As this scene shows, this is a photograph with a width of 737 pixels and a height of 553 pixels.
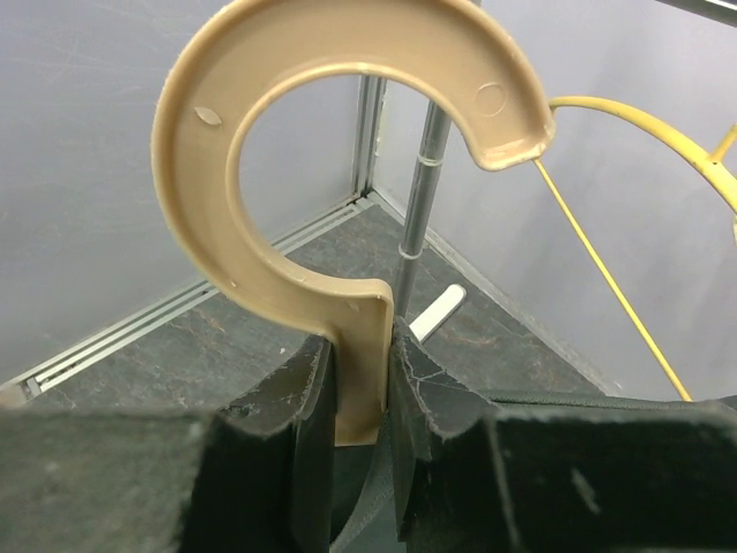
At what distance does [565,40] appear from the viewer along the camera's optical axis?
48.9cm

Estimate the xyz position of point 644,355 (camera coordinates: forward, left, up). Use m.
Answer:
(0.597, -0.370, -0.104)

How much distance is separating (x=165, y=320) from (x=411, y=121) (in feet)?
1.651

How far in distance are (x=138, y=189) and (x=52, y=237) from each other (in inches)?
4.62

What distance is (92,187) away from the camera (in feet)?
1.791

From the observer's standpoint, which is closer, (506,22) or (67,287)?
(506,22)

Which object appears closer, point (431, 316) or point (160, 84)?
point (160, 84)

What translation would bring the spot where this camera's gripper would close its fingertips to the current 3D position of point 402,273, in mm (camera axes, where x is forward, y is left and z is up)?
(326, -38, 21)

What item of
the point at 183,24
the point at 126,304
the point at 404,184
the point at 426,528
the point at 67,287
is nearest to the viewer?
the point at 426,528

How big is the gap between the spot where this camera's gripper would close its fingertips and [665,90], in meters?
0.459

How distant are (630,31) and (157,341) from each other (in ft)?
2.268

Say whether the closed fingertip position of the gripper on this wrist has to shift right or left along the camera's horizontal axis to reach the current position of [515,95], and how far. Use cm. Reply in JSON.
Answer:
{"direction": "right", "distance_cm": 2.9}

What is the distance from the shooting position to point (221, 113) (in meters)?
0.082

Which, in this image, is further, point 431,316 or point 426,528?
point 431,316

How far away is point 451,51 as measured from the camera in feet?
0.259

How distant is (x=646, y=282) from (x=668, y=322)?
56 mm

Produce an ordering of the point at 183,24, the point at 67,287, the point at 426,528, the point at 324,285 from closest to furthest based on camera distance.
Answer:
the point at 426,528 → the point at 324,285 → the point at 183,24 → the point at 67,287

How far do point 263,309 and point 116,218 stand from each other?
0.582 m

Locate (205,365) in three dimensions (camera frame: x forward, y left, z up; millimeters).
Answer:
(635, 231, -124)

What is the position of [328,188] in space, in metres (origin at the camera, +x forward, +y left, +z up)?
(0.869, 0.076, 0.173)

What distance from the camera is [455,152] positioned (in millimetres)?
696

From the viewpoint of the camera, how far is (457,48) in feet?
0.258

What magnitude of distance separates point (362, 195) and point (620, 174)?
513 mm

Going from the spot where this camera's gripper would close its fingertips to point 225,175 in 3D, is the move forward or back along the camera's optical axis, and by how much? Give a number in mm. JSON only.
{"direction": "back", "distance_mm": 61}

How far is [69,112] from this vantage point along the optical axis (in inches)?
18.78

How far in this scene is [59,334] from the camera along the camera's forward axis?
641 mm

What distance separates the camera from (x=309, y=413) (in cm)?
7.5
